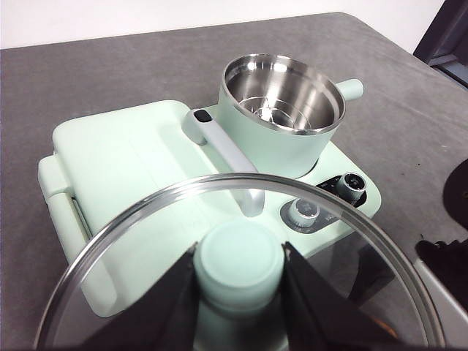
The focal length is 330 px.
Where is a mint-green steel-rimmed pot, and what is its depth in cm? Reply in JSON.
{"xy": [281, 109], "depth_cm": 47.5}
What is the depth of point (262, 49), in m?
0.758
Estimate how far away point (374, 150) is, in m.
0.601
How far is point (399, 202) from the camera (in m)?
0.525
